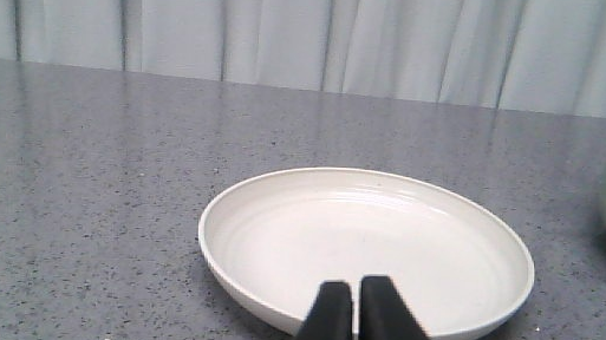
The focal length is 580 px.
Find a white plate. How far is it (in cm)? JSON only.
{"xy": [282, 233], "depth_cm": 37.9}
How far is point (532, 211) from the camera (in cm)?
48.5
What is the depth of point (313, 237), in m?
0.381
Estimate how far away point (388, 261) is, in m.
0.368
